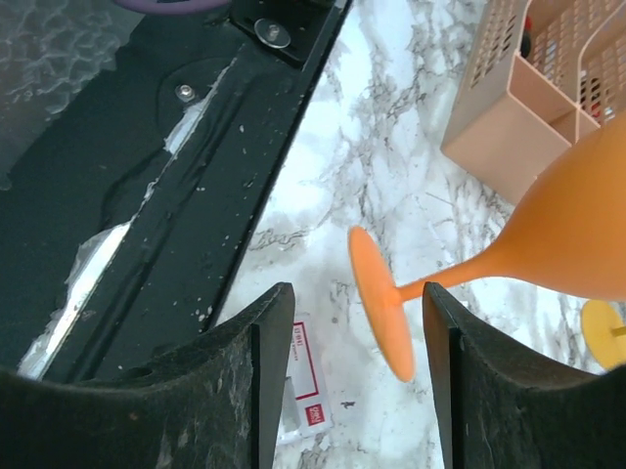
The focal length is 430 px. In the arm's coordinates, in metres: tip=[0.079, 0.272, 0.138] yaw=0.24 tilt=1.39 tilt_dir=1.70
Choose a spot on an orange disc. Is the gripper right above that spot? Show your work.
Orange disc: pixel (380, 295)
Spot straight below the gripper: (253, 357)
Error right in the picture ≈ 0.017 m
Error up in the picture ≈ 0.006 m
Picture right, in the arm's axes = (cos(yaw), sin(yaw)) = (cos(0.24), sin(0.24)) = (0.971, 0.238)
Picture up, in the arm's axes = (-sin(yaw), cos(yaw)) = (-0.238, 0.971)
Move = error right × picture right + error up × picture up = 0.017 × (0.971, 0.238) + 0.006 × (-0.238, 0.971) = (0.015, 0.010) m
New position = tip + move = (0.079, 0.272) + (0.015, 0.010) = (0.094, 0.282) m
Length of the move = √(0.015² + 0.010²) = 0.018 m
Lined up (within 0.02 m)? 0.018 < 0.02, so yes
